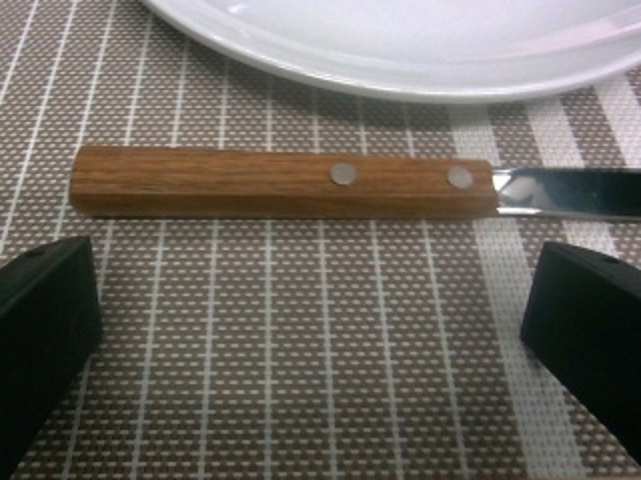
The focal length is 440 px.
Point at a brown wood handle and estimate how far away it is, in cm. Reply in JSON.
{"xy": [133, 181], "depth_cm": 9.6}
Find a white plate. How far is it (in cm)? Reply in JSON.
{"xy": [415, 51], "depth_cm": 12.9}
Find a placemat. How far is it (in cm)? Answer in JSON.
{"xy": [313, 355], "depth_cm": 9.2}
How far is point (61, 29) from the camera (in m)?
0.134
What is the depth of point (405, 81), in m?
0.105
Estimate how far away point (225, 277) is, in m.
0.099
